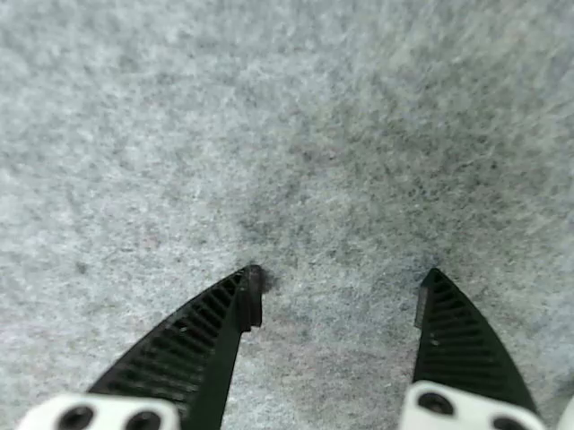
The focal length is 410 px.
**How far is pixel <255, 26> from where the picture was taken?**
~8.8 centimeters

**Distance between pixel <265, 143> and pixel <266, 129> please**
~0.4 centimeters

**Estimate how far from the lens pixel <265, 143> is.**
~10.0 centimeters

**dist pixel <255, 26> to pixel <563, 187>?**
~8.7 centimeters

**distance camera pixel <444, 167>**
~10.3 centimeters

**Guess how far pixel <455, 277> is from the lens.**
~12.0 centimeters

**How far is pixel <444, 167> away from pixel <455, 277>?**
~3.6 centimeters

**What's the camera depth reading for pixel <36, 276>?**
~12.1 centimeters

